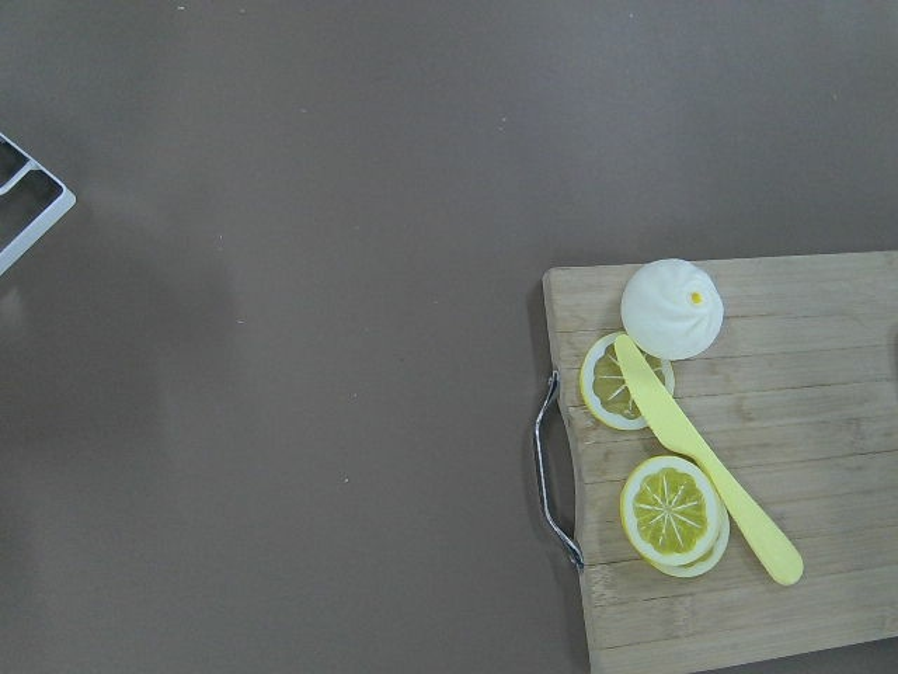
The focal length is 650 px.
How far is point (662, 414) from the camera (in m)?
0.382
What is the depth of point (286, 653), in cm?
34.5
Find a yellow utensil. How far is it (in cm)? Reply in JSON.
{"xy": [675, 431], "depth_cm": 38.1}
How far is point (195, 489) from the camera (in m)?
0.355
